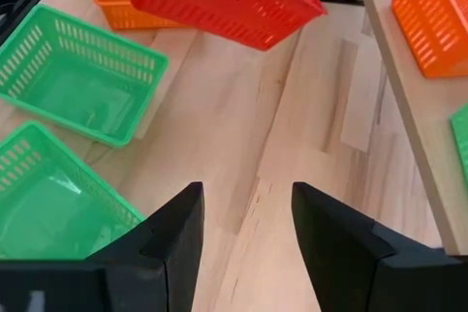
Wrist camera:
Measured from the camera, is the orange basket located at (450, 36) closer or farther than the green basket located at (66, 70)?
closer
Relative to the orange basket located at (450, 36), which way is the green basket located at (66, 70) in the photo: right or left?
left
